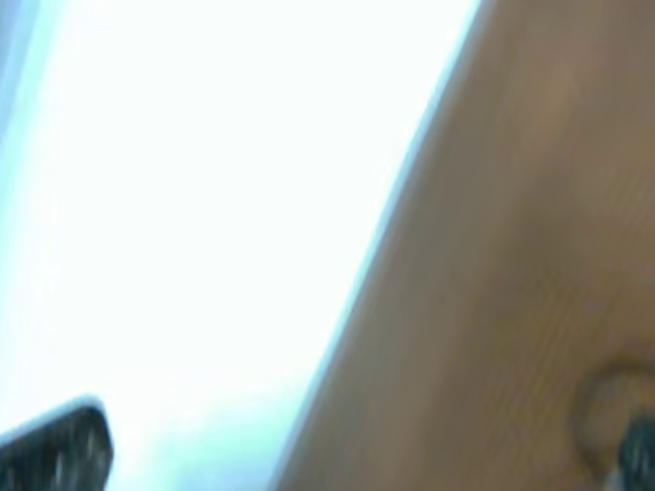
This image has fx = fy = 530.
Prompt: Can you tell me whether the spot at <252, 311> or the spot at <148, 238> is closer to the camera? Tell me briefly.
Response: Should be the spot at <148, 238>.

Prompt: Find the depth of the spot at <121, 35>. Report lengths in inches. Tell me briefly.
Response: The camera is 15.6 inches from the spot at <121, 35>.

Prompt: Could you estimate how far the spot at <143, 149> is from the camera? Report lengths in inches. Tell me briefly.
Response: I'd estimate 17.4 inches.

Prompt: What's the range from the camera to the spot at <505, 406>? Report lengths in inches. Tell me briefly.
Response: Somewhere near 17.6 inches.

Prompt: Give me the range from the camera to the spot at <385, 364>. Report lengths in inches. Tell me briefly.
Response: Somewhere near 21.5 inches.

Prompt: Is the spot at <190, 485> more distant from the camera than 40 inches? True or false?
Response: false

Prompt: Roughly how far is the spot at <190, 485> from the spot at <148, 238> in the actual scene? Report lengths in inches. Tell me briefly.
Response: roughly 13.1 inches

